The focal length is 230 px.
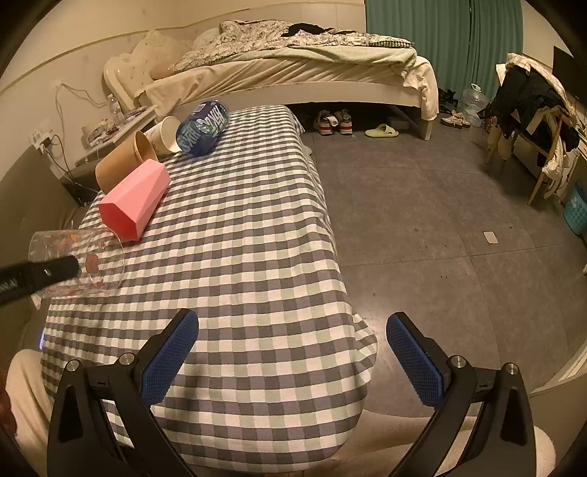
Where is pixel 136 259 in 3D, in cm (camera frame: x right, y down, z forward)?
(-17.4, 1.5, 20.7)

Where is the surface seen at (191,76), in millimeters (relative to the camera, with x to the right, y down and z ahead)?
(-624, -1039, 986)

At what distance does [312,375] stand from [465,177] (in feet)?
4.790

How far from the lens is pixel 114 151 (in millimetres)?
241

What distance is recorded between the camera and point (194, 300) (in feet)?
0.567

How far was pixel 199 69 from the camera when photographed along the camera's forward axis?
3.227ft

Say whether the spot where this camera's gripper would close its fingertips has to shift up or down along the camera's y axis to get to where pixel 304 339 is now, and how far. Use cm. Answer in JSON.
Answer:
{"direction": "down", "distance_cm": 2.8}

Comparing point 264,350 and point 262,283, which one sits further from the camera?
point 262,283

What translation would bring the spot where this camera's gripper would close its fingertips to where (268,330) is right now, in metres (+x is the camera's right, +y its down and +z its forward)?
(-0.019, 0.024, 0.024)

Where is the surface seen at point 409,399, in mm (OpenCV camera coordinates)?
(343, 451, 487)

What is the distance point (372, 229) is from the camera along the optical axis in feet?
2.840

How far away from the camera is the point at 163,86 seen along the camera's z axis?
0.997 m

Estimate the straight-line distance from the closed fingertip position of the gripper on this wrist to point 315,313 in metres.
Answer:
0.035

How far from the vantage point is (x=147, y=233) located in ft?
0.754

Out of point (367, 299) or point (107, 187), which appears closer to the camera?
point (107, 187)

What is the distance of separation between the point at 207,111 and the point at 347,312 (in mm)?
349

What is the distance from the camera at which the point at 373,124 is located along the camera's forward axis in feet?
4.609

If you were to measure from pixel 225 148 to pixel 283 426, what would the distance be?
0.359m

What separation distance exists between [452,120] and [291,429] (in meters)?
2.363

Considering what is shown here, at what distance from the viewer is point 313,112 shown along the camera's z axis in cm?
141.6

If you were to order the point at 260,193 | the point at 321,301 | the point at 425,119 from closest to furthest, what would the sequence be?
1. the point at 321,301
2. the point at 260,193
3. the point at 425,119

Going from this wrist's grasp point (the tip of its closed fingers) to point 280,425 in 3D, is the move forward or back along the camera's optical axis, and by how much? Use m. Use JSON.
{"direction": "back", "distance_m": 0.018}

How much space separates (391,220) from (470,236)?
398mm

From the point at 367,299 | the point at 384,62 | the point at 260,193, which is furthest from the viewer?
the point at 384,62

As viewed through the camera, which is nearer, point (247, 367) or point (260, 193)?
point (247, 367)

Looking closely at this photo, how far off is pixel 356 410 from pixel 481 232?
1.097 metres

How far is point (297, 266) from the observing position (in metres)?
0.184
